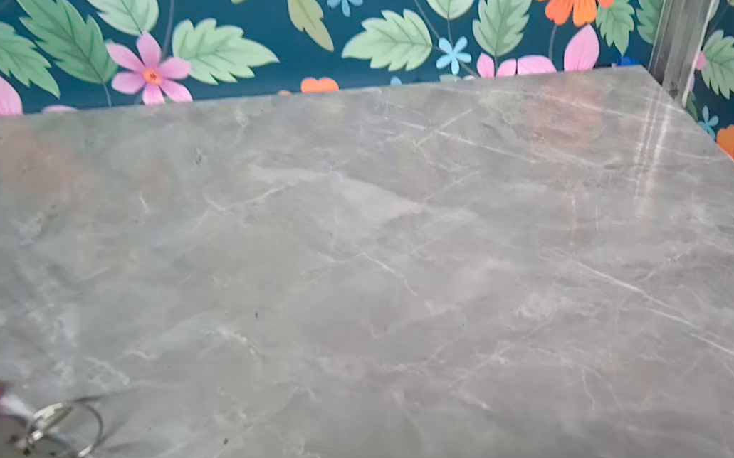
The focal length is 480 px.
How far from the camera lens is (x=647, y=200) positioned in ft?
0.902

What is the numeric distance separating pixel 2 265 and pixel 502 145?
0.298m

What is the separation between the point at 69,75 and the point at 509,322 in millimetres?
420

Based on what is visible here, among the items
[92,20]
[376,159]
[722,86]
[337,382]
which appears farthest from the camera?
[92,20]

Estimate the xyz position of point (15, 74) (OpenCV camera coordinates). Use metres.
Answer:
(-0.263, -0.112, 0.477)

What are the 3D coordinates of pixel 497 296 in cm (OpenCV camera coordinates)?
(6.9, 3.3, 24.1)

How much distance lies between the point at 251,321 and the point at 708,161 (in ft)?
1.011

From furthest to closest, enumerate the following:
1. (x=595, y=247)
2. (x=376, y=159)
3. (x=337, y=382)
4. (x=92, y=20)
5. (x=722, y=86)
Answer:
(x=92, y=20)
(x=722, y=86)
(x=376, y=159)
(x=595, y=247)
(x=337, y=382)

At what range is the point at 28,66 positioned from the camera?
474mm

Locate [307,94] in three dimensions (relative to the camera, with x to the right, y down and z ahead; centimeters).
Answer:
(-4.3, -10.3, 42.9)

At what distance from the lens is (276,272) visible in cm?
28.1

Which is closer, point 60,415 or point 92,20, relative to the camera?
point 60,415

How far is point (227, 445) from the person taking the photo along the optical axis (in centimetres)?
21.3

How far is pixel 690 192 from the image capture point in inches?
10.79

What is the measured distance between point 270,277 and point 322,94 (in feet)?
0.644

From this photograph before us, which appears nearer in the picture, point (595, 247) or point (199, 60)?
point (595, 247)

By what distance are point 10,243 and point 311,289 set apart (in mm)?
178

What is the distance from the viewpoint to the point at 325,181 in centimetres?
33.7

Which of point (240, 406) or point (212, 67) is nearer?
point (240, 406)

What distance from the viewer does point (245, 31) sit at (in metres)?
0.447

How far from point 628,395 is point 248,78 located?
1.316ft

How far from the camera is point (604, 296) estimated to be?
0.750 feet

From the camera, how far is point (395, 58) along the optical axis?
1.488ft
